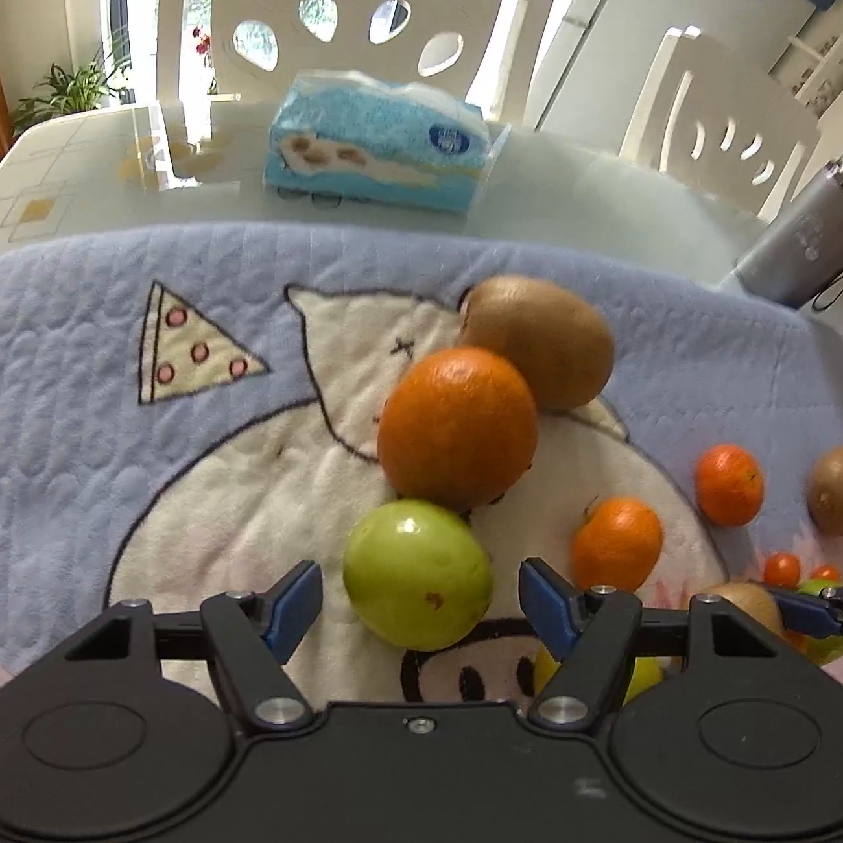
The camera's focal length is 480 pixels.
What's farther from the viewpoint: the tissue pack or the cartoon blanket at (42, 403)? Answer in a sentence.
The tissue pack sits farther back.

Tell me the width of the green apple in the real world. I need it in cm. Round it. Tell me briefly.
About 4 centimeters.

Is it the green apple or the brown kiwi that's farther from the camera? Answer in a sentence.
That would be the brown kiwi.

